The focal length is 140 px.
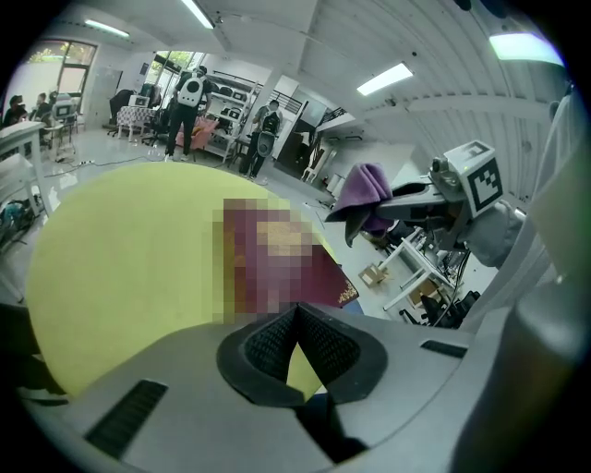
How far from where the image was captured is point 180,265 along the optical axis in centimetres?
15.1

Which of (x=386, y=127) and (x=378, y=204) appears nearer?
(x=378, y=204)

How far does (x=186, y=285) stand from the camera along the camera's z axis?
0.459 ft

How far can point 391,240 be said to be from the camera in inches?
141.73

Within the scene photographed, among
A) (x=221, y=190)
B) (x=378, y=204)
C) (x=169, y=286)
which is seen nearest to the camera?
(x=169, y=286)

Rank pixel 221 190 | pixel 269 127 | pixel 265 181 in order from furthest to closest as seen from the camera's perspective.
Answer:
pixel 265 181 > pixel 269 127 > pixel 221 190

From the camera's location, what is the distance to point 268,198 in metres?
0.454

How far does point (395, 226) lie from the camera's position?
11.450ft

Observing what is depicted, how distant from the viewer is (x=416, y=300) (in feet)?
6.880

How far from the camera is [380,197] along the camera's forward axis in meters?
0.184

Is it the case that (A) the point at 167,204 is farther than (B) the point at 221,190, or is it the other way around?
(B) the point at 221,190

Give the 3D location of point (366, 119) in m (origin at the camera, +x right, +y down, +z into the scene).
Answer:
(2.042, -3.243, 3.032)

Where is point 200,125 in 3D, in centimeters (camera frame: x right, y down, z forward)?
(-209.9, -244.8, 230.6)

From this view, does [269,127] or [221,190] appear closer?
[221,190]

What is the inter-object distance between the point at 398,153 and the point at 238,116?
4372mm

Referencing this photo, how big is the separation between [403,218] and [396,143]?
501.0 centimetres

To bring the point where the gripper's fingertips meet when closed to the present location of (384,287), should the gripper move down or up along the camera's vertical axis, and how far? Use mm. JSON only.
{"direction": "down", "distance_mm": 918}

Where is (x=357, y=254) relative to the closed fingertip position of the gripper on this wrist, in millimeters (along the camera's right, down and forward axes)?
(1282, 370, 2550)

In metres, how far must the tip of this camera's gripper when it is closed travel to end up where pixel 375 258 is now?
3.537

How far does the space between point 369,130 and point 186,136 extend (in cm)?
522.2

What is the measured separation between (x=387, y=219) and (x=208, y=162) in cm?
357.8

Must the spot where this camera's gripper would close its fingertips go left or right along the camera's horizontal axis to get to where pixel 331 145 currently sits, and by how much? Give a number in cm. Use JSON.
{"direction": "right", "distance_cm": 191.6}

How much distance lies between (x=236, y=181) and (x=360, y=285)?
6.870 feet

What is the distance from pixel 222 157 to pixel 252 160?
1.283 metres

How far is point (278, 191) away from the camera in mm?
3259

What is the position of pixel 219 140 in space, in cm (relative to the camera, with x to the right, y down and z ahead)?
(-216.5, -269.2, 331.0)

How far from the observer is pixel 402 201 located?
0.165m
